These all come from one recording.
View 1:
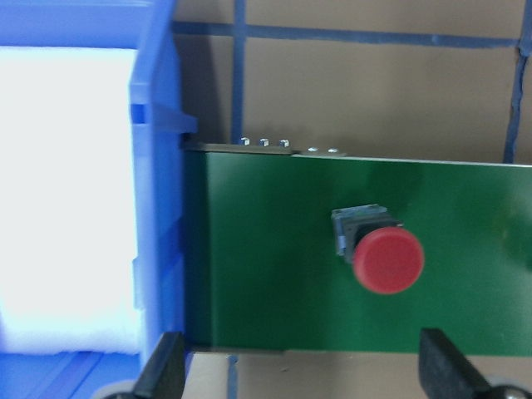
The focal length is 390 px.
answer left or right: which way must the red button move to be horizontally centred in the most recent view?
left
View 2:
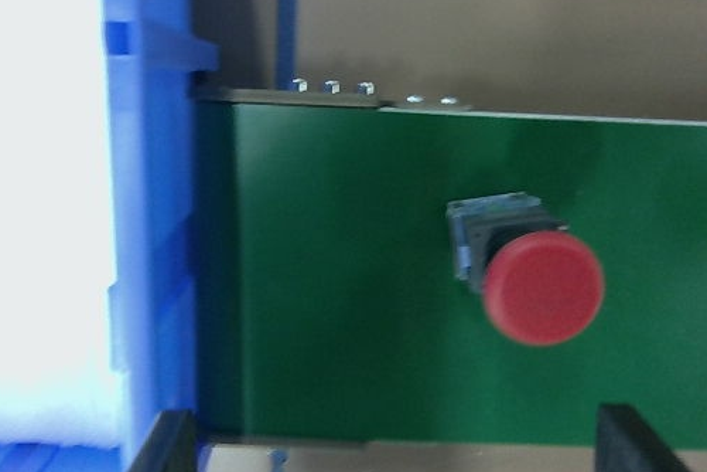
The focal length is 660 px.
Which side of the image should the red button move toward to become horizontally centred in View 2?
left
